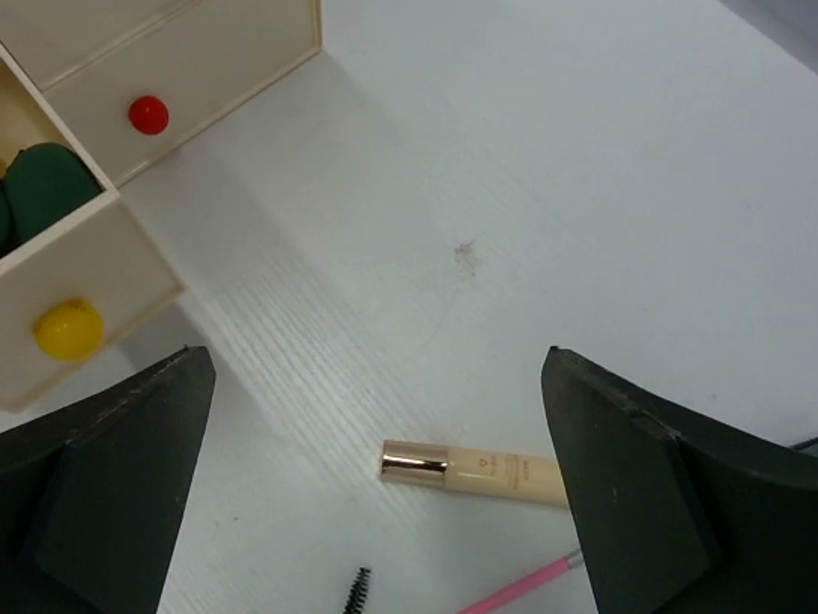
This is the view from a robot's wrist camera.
Would an arrow drawn from the gripper pointing toward the red knob aim to the right or left?
Left
If you were aiming the camera, would you swing it right or left to put the red knob dead centre?
Left
